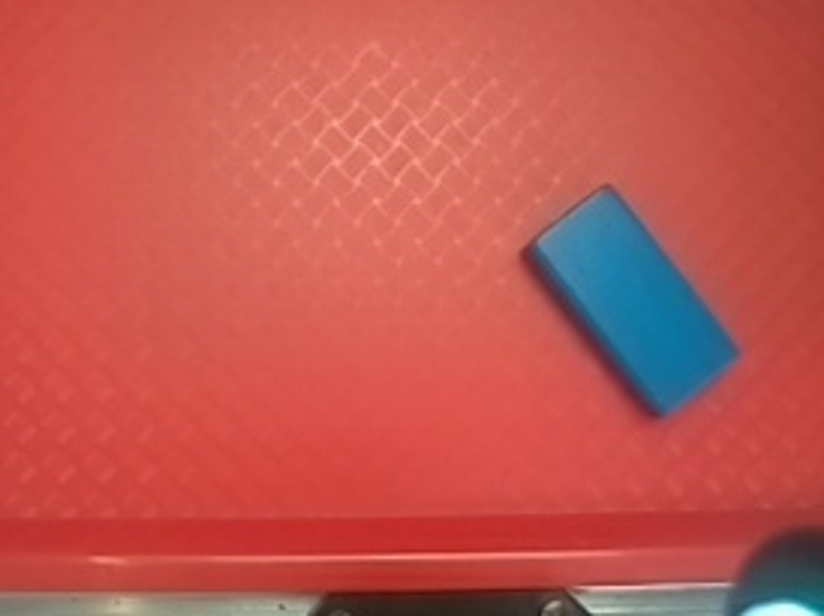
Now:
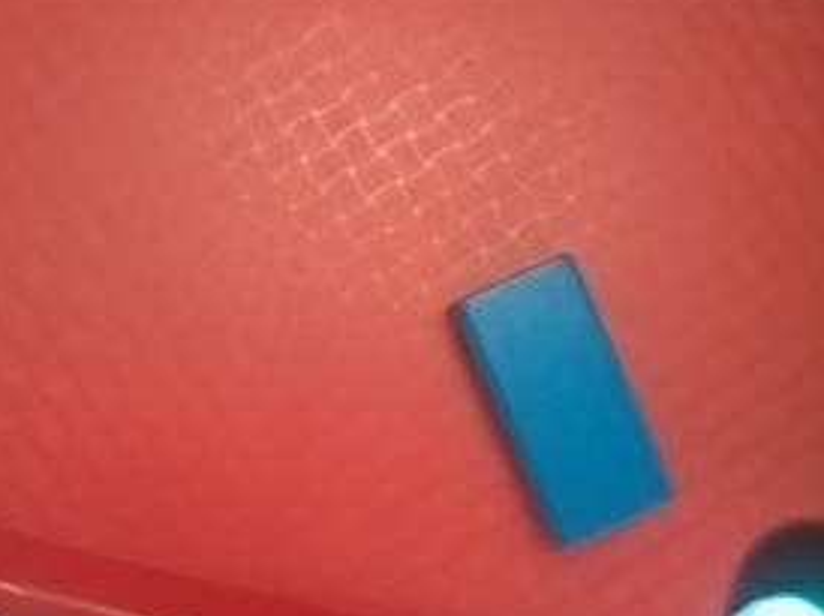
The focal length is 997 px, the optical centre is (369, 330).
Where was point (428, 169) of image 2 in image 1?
[476, 145]
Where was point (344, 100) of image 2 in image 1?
[396, 107]
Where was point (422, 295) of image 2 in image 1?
[498, 247]
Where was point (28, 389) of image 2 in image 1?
[202, 398]
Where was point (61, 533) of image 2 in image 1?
[257, 508]
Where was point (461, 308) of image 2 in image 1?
[533, 248]
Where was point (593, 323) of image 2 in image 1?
[641, 234]
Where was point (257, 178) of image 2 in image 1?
[343, 186]
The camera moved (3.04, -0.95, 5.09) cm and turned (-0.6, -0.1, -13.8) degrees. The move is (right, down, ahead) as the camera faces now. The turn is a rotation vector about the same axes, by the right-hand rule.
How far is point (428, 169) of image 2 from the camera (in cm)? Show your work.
Match in image 1: (476, 145)
Lens distortion: small
Without the rotation = (476, 145) rotated by (0.6, 0.1, 13.8) degrees = (520, 165)
Parallax in x = 520 - 428 = 92 px
Pixels from centre = 520 - 369 = 151 px
Depth = (focal length * move right - pixels from centre * move ahead) / parallax = (997 * 3.04 - 151 * 5.09) / 92 = (3030.88 - 768.59) / 92 = 2262.29 / 92 = 24.6 cm
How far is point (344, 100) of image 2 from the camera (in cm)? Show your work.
Match in image 1: (396, 107)
Lens distortion: small
Without the rotation = (396, 107) rotated by (0.6, 0.1, 13.8) degrees = (452, 109)
Parallax in x = 452 - 344 = 108 px
Pixels from centre = 452 - 369 = 83 px
Depth = (focal length * move right - pixels from centre * move ahead) / parallax = (997 * 3.04 - 83 * 5.09) / 108 = (3030.88 - 422.47) / 108 = 2608.41 / 108 = 24.2 cm
